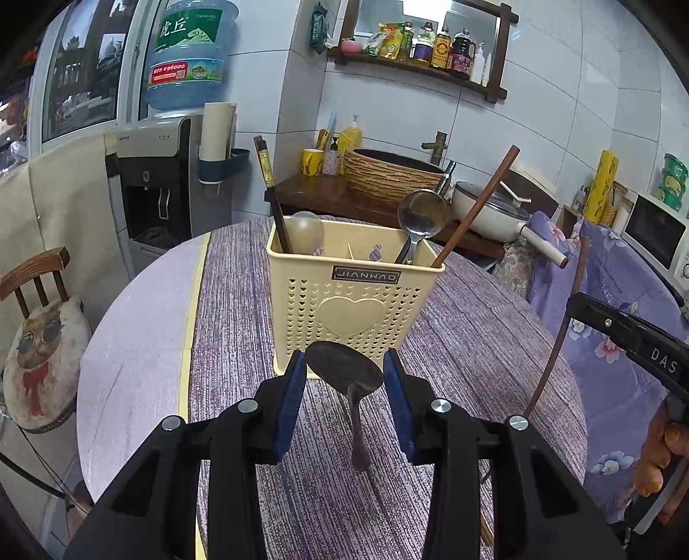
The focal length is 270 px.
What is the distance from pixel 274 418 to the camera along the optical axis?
7.2 centimetres

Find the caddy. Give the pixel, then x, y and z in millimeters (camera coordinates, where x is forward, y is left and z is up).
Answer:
(354, 301), at (213, -7, -10)

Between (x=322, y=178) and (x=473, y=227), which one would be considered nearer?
(x=473, y=227)

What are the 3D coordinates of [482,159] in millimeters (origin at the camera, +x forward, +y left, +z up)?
(961, -611, 578)

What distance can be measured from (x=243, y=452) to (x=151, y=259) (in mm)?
930

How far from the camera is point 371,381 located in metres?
0.11

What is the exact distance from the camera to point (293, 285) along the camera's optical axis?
0.643 feet

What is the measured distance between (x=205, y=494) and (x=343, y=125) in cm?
124.0

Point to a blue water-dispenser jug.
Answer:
(189,51)

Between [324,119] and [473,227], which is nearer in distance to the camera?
[473,227]

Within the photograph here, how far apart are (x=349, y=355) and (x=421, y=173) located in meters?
0.72

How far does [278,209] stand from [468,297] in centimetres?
39.4

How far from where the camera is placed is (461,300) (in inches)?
17.77

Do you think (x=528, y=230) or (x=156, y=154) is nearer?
(x=156, y=154)

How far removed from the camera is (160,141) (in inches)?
19.19

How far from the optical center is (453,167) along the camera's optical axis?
0.24 m

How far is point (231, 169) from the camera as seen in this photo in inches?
25.43

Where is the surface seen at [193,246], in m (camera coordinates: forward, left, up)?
(0.437, 0.287, 0.082)

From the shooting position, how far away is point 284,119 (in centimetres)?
72.9
